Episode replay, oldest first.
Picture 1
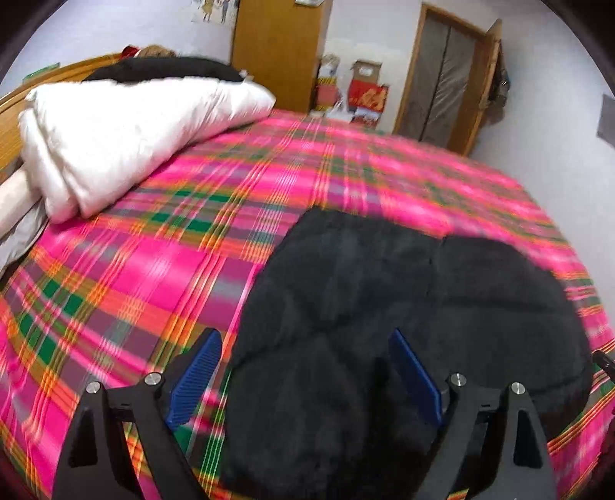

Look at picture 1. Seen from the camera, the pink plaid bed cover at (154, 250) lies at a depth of 0.273 metres.
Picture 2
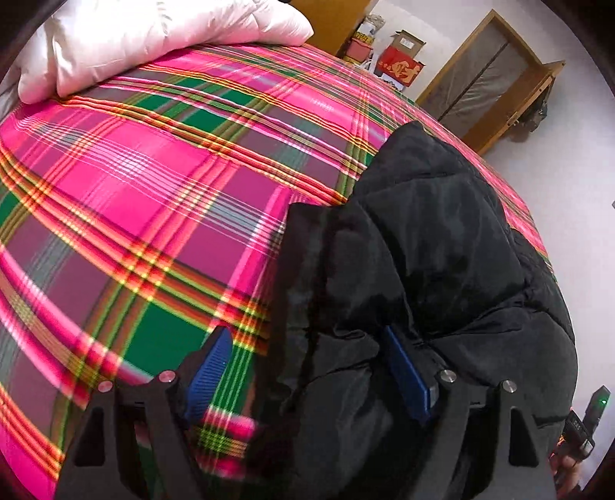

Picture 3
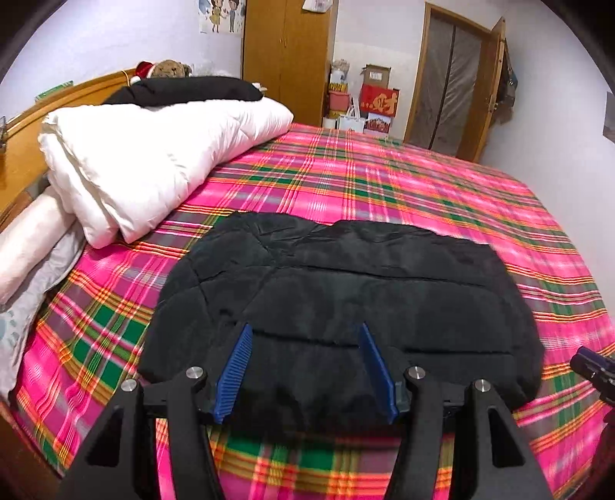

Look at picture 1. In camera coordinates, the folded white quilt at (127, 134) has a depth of 0.314 metres.
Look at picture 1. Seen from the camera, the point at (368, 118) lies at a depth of 2.078 metres.
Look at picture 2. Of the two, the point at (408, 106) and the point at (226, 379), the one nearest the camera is the point at (226, 379).
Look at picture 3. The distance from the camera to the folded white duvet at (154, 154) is 0.381 metres.
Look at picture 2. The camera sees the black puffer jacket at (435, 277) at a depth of 0.100 metres.
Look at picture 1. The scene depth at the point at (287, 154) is 0.555 metres.
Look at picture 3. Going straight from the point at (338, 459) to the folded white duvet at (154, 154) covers 0.591 metres.
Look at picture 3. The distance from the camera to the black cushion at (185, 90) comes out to 0.455 metres.
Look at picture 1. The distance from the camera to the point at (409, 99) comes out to 2.105 metres.
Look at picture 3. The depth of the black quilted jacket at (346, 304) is 0.197 metres.
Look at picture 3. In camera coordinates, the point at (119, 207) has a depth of 0.323 metres.
